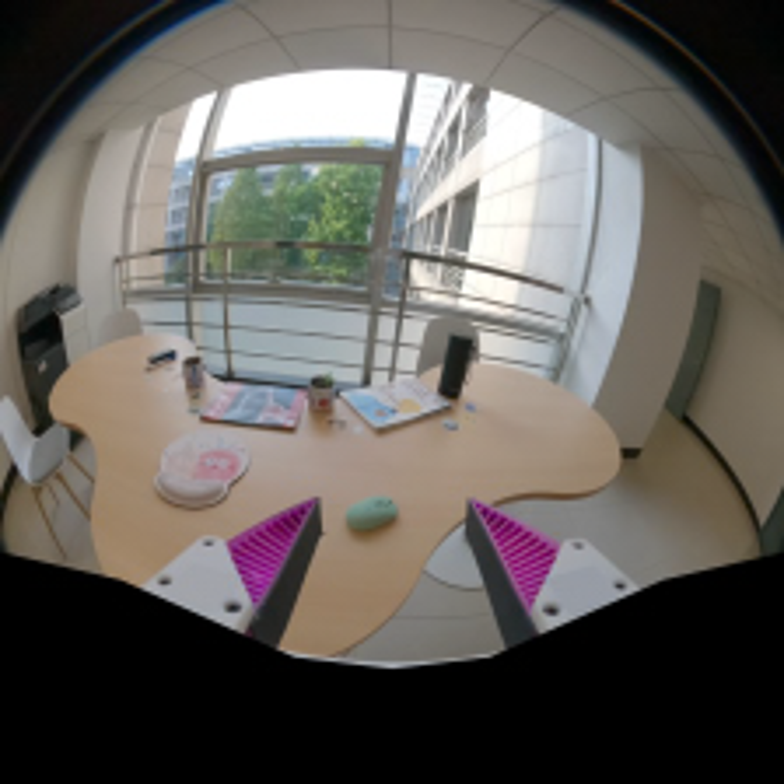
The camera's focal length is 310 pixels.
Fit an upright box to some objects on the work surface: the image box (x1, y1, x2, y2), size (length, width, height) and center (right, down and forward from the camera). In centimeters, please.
1. green computer mouse: [346, 497, 399, 532]; [9.2, 5.4, 3.4]; [-3.8, 22.4, 52.8] cm

